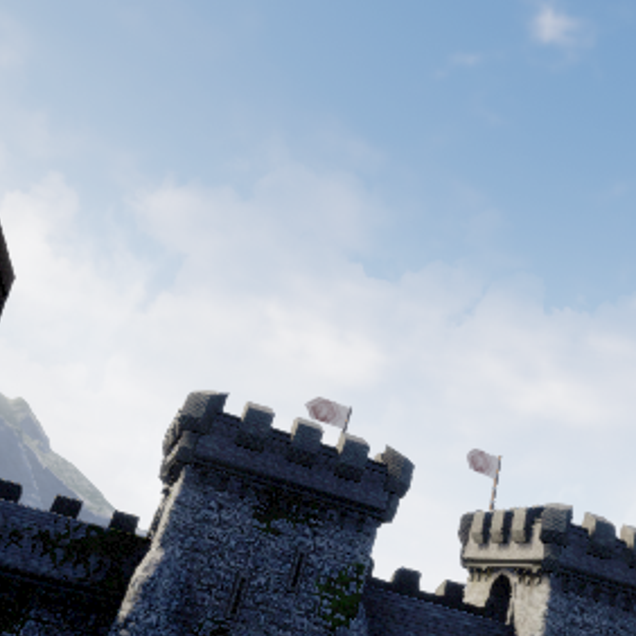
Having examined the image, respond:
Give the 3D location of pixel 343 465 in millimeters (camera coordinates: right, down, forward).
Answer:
(1575, 7154, 36142)

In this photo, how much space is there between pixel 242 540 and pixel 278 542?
1691 millimetres

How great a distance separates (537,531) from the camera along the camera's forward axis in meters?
40.0

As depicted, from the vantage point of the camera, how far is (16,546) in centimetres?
3504

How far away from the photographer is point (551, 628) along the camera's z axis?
123 ft

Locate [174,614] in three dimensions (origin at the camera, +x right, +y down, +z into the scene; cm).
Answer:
(-580, 1262, 3317)

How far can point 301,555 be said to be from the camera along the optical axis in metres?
35.3

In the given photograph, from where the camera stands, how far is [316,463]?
36299 mm

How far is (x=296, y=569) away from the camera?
3512 centimetres

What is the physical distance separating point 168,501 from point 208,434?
4507 millimetres

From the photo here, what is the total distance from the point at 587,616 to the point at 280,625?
1650 centimetres

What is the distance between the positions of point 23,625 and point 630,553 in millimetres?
30232

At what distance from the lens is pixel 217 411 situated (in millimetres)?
35790

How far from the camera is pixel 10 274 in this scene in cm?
1419

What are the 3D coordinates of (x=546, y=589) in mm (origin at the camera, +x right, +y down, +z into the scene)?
(12412, 14350, 38306)

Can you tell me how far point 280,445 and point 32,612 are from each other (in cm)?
1276

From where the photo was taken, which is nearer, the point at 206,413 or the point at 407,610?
the point at 206,413

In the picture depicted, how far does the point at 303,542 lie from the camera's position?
35596 millimetres

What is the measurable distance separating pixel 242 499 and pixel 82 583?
7.83m
